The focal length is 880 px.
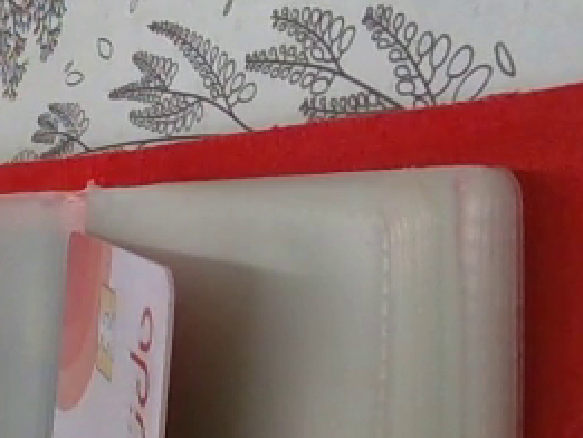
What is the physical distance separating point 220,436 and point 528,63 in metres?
0.05

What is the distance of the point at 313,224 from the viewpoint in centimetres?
9.0

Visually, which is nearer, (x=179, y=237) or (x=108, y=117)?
(x=179, y=237)

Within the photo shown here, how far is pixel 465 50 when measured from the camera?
0.302 feet

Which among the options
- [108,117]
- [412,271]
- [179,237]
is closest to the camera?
[412,271]

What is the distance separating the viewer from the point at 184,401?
10.3 cm

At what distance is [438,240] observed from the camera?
0.08 meters

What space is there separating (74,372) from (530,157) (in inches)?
2.51

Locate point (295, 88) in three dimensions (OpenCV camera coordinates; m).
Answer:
(0.000, -0.016, 0.109)

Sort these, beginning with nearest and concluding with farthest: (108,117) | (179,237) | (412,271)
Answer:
(412,271), (179,237), (108,117)

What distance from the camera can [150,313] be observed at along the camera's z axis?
0.304 feet

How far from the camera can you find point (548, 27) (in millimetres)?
86

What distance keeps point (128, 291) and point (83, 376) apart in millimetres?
18

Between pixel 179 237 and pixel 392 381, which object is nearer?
pixel 392 381

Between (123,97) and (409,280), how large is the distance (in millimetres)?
73

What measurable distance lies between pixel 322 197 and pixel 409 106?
0.048 ft

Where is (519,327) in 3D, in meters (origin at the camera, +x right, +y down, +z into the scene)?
(0.019, 0.009, 0.078)

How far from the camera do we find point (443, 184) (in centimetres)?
8.1

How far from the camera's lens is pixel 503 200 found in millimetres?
78

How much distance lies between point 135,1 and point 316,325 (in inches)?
2.88

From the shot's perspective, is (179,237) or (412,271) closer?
(412,271)

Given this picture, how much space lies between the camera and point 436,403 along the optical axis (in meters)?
0.08

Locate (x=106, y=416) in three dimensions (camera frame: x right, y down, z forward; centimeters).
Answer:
(-2.2, 2.4, 10.1)
